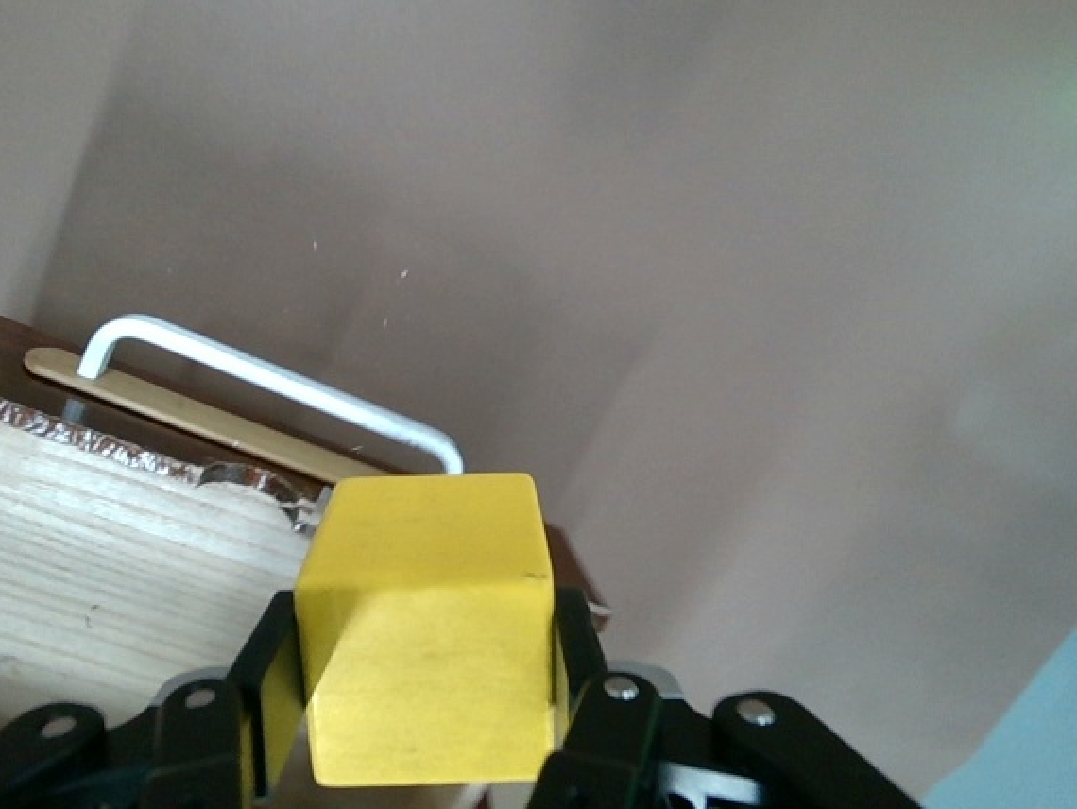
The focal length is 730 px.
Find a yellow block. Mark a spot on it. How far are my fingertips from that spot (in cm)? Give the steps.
Where the fingertips would meet: at (428, 624), depth: about 16.4 cm
Yellow block: at (426, 628), depth: about 13.8 cm
Ahead = object depth - fingertip depth = 13.8 - 16.4 = -2.6 cm
Right of the fingertips: about 0.1 cm
Down from the fingertips: about -0.9 cm
Distance = sqrt(ahead^2 + right^2 + down^2) = sqrt((-2.6)^2 + 0.1^2 + (-0.9)^2) = 2.8 cm
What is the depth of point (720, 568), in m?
0.544
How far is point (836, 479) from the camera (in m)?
0.532
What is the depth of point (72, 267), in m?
0.420
